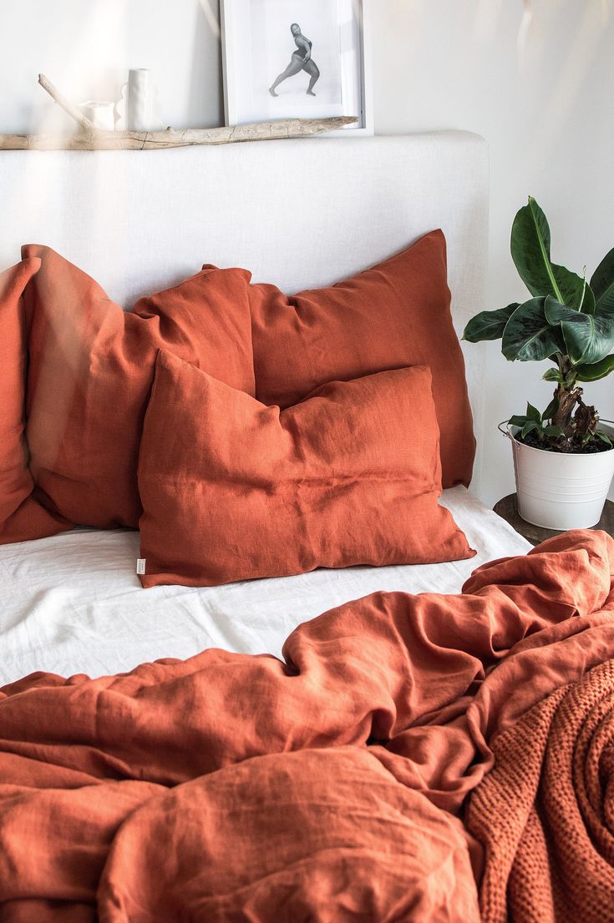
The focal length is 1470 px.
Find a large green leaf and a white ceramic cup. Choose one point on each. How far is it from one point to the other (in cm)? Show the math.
Large green leaf: pixel (540, 259), depth ~ 297.1 cm
White ceramic cup: pixel (140, 100), depth ~ 284.3 cm
Difference in the image plane ~ 84.2 cm
Depth difference = 297.1 - 284.3 = 12.8 cm
Distance = sqrt(difference in the image plane**2 + depth difference**2) = sqrt(84.2**2 + 12.8**2) = 85.2 cm
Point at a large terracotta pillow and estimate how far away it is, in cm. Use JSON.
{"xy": [288, 479], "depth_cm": 265.5}
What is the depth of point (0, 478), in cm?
270.3
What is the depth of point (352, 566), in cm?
272.0
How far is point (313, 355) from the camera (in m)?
2.865
